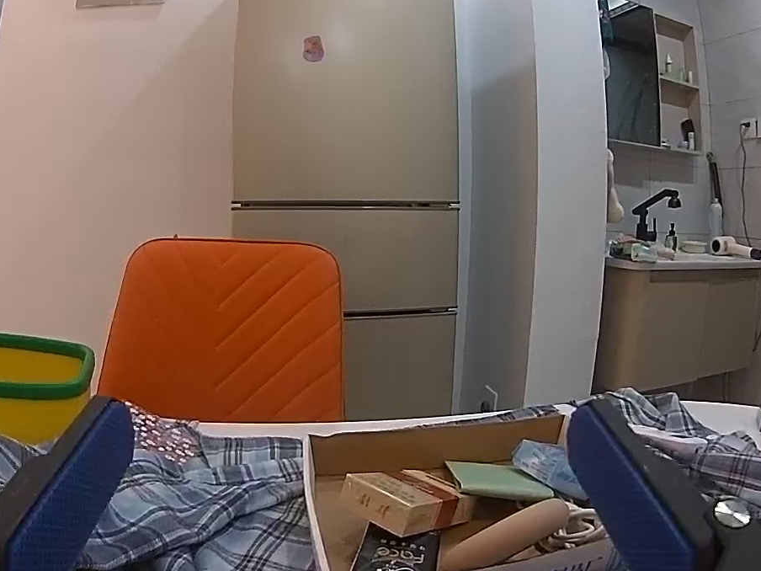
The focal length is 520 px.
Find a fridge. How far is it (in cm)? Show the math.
Position in the image: (346, 17)
Edges: (233, 151), (457, 153)
Apparent size = √((457 - 233)² + (153 - 151)²) = 224 px
Actual size ≈ 50.9 cm
Depth = focal length · actual size / apparent size = 520 · 50.9 / 224 = 118.2 cm
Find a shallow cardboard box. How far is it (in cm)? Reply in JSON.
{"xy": [421, 446], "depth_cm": 41.1}
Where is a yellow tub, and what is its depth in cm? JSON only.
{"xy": [18, 386], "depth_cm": 33.7}
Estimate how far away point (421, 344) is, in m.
1.19
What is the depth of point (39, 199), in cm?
149.3
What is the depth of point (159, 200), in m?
1.56
